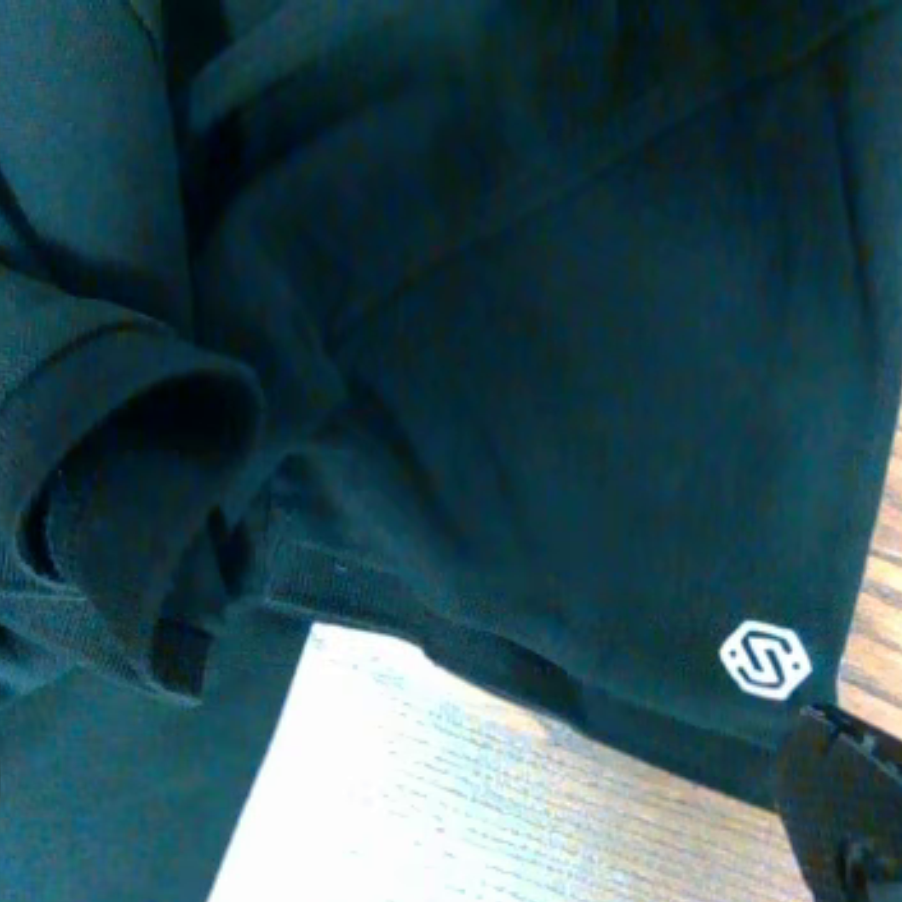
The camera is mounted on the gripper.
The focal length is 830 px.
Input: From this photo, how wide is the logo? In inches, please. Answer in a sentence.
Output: From the image, the width of the logo is estimated at 0.7in.
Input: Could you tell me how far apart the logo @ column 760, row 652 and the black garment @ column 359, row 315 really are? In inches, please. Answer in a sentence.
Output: The logo @ column 760, row 652 and the black garment @ column 359, row 315 sit about 4.7in from each other.
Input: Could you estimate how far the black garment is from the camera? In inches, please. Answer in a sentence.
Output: The distance from the camera to the black garment is 7.0in.
